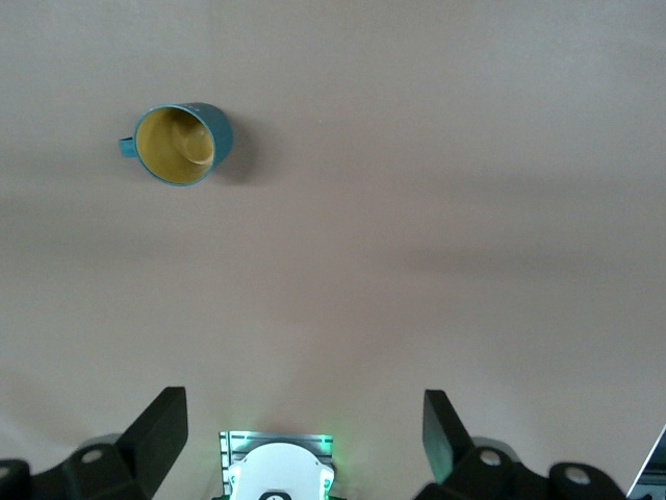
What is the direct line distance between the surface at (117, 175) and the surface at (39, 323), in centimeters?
~27.9 centimeters

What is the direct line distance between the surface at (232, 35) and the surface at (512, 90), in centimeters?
~32.9 centimeters

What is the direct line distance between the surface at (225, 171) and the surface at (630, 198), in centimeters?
~53.0 centimeters

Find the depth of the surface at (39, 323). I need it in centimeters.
60.0 centimeters.

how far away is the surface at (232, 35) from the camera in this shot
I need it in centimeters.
Approximately 44.8 centimeters.

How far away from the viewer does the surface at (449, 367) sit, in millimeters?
I'd say 637 millimeters.

